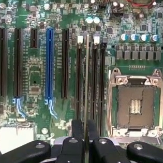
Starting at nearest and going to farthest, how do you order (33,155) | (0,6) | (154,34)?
1. (33,155)
2. (0,6)
3. (154,34)

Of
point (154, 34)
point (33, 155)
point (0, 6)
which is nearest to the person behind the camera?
point (33, 155)

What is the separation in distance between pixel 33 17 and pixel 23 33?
0.080 ft

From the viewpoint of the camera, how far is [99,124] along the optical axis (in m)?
0.275

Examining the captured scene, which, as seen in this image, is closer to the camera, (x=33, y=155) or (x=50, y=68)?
(x=33, y=155)

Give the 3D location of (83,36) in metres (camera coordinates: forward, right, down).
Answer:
(0.262, 0.003, -0.058)

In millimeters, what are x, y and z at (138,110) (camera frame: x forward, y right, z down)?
(280, 76, 38)

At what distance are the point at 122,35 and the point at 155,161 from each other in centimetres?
19.0

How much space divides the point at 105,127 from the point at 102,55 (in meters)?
0.096

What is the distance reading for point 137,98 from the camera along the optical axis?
0.277 metres

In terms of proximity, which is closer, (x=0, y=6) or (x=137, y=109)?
(x=0, y=6)

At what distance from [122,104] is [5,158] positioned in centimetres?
20.6

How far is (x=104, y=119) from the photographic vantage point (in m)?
0.276

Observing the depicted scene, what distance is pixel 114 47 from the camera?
0.881 ft

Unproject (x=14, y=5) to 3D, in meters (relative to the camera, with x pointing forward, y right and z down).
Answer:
(0.251, -0.087, -0.098)

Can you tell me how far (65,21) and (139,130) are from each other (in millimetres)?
174

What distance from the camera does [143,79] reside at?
27.5 cm

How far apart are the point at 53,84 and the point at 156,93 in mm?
137

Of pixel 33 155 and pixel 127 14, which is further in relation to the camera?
pixel 127 14

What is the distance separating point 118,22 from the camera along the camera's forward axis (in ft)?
0.871

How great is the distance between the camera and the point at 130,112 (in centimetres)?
27.9

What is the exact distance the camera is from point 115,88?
27.4 centimetres

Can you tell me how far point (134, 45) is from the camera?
27.0 centimetres
